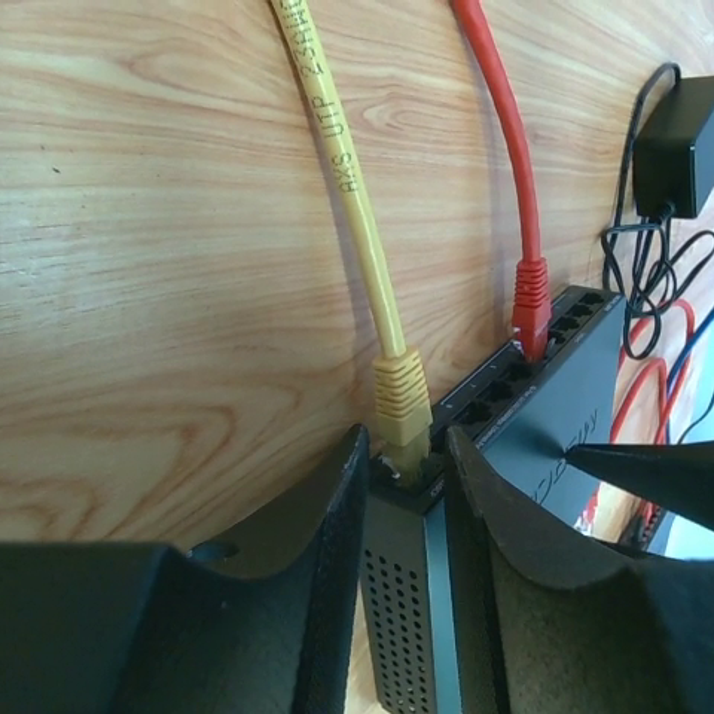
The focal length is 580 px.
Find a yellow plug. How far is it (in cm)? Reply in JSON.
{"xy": [403, 408], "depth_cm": 14.0}
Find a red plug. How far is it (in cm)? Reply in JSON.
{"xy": [533, 296], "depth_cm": 19.1}
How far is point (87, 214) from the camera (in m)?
0.083
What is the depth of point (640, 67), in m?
0.277
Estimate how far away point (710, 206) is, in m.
0.540
